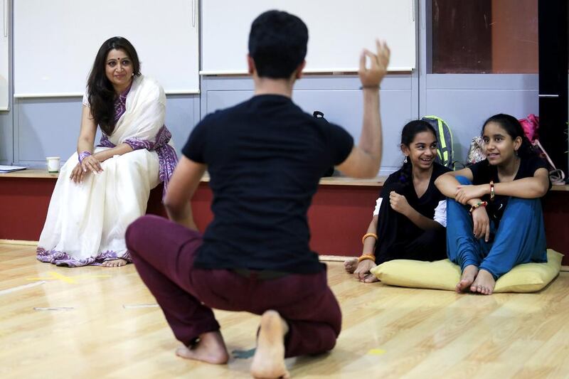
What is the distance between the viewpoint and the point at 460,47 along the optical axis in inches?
182

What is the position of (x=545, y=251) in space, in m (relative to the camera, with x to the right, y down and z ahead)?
(1.16, 0.28, 3.70)

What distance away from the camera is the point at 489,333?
8.86ft

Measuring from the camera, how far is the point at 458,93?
4605 millimetres

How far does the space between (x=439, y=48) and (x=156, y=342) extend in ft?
8.96

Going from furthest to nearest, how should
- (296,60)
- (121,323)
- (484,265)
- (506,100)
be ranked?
1. (506,100)
2. (484,265)
3. (121,323)
4. (296,60)

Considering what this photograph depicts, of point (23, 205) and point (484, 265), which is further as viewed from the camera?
point (23, 205)

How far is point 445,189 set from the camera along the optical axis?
11.9 feet

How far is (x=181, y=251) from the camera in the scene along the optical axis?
7.13 feet

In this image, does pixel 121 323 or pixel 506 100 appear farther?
pixel 506 100

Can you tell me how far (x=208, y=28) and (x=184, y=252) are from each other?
3101 mm

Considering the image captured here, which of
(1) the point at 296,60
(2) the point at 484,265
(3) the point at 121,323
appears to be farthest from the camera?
(2) the point at 484,265

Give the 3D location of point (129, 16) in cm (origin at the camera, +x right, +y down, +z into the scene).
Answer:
(-98, -109, 523)

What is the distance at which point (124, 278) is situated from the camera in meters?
3.87

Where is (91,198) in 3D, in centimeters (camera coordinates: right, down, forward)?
(-102, 5, 440)

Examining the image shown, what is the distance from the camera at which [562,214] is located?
401 centimetres

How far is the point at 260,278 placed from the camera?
206 centimetres

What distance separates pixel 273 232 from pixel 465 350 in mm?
802

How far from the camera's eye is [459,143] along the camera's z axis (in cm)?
459

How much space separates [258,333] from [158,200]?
108 inches

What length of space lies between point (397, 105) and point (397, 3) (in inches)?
22.5

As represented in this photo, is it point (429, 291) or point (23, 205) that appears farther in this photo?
point (23, 205)

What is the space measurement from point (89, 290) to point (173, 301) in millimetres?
1380
